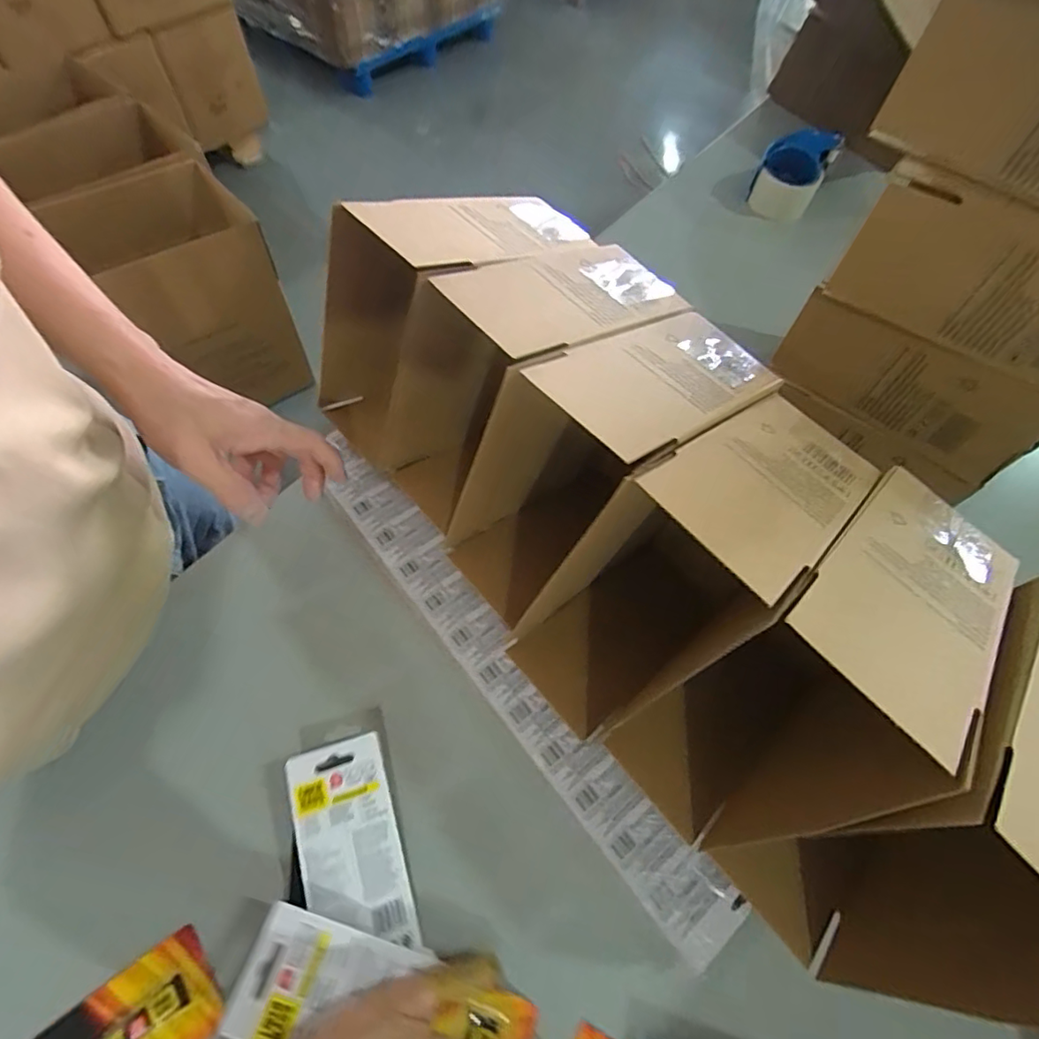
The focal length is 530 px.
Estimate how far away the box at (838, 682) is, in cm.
34.0
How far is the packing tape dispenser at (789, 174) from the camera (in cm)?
75.7
